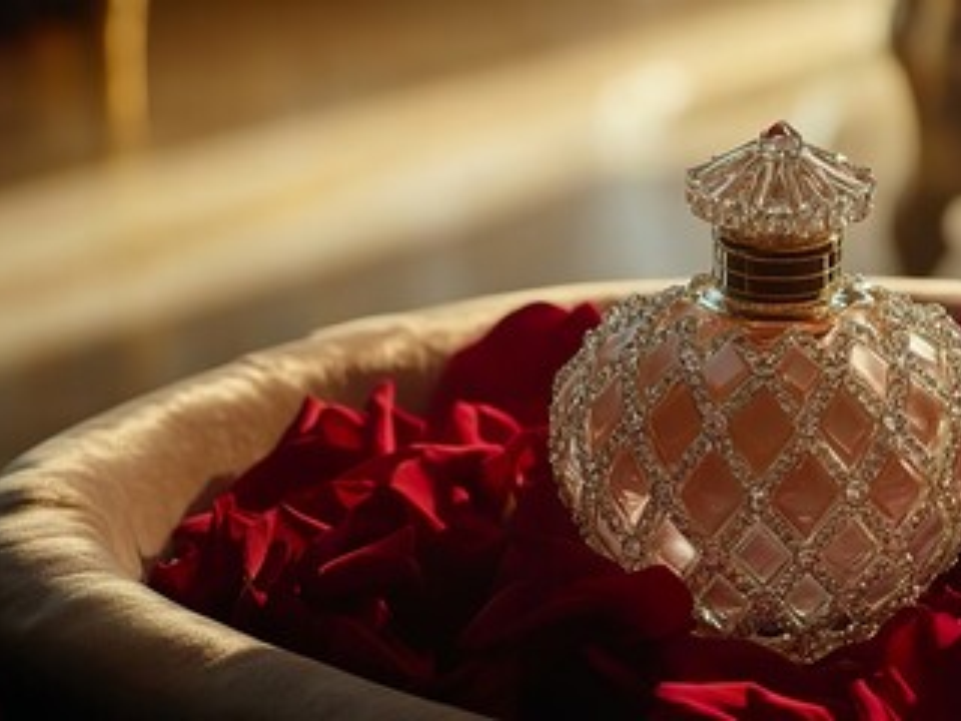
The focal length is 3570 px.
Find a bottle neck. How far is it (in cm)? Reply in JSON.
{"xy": [776, 274], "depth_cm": 73.6}
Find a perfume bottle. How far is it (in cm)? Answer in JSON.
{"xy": [782, 419], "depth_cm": 73.6}
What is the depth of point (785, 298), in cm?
74.0
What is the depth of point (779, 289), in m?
0.738
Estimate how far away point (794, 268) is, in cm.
73.5
